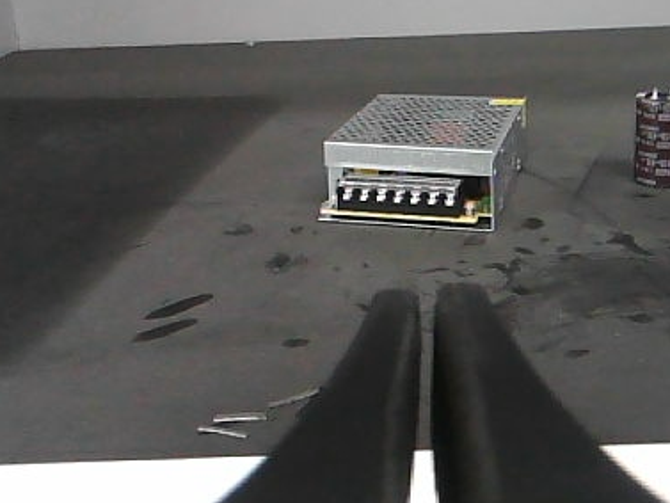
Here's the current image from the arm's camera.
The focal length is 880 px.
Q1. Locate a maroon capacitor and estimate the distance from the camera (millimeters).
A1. (662, 135), 502 millimeters

